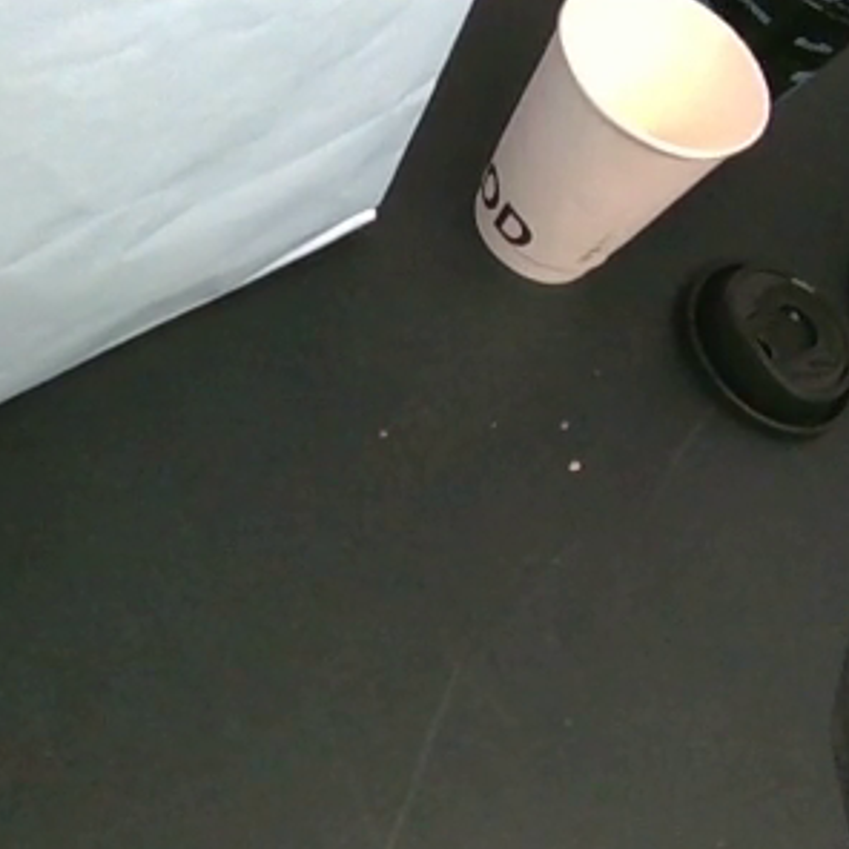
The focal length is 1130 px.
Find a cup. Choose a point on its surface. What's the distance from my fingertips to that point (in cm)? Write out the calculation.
Where the fingertips would meet: pixel (395, 675), depth ≈ 9.6 cm
Cup: pixel (649, 93), depth ≈ 46.0 cm
Forward = object depth - fingertip depth = 46.0 - 9.6 = 36.4 cm
Right of the fingertips ≈ 10.6 cm
Down from the fingertips ≈ -11.2 cm
Total distance = √(forward² + right² + down²) = √(36.4² + 10.6² + (-11.2)²) = 39.5 cm
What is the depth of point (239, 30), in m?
0.27
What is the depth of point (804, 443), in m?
0.49
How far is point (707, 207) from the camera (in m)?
0.55
